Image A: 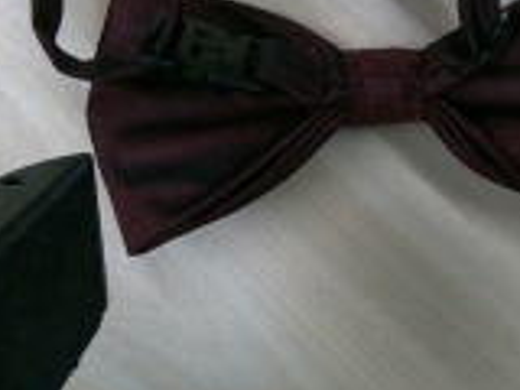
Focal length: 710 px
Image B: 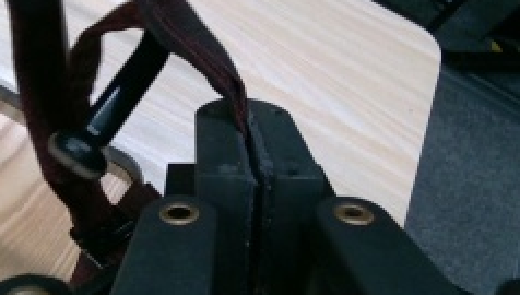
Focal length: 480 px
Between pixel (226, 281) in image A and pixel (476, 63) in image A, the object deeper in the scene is pixel (226, 281) in image A.
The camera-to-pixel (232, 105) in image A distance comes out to 149 mm.
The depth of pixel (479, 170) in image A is 142 mm.
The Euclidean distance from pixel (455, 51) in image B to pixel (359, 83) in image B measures 1147 mm.
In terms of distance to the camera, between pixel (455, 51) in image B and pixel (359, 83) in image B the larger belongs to pixel (455, 51) in image B.
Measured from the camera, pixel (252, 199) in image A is 150 mm away.
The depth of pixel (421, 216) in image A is 161 mm.
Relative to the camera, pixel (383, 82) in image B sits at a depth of 386 mm.
